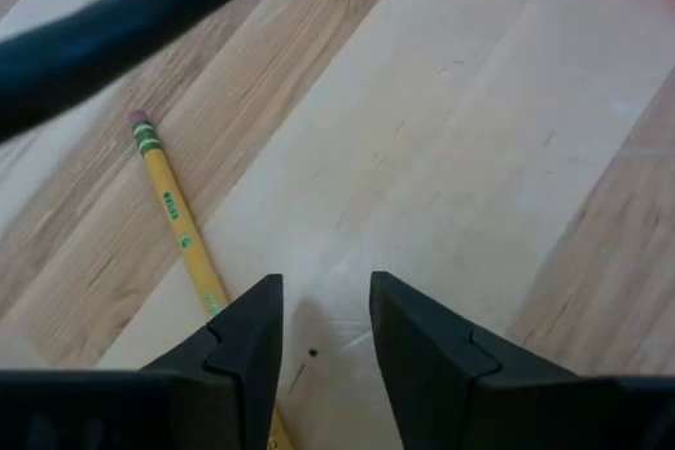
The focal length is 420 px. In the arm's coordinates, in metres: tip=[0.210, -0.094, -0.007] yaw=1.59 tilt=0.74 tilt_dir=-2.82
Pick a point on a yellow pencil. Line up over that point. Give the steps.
Yellow pencil: at (211, 292)
Where the gripper would land: (336, 301)
Gap right in the image ≈ -0.038 m
Gap up in the image ≈ 0.004 m
Image right, in the arm's axes = (cos(yaw), sin(yaw)) = (cos(1.59), sin(1.59)) = (-0.019, 1.000)
Image up, in the arm's axes = (-sin(yaw), cos(yaw)) = (-1.000, -0.019)
Move = gap right × image right + gap up × image up = -0.038 × (-0.019, 1.000) + 0.004 × (-1.000, -0.019) = (-0.003, -0.038) m
Target = tip + move = (0.210, -0.094) + (-0.003, -0.038) = (0.207, -0.132) m
Distance to move = √((-0.003)² + (-0.038)²) = 0.038 m
Lined up before moving (within 0.02 m)? 0.038 ≥ 0.02, so no
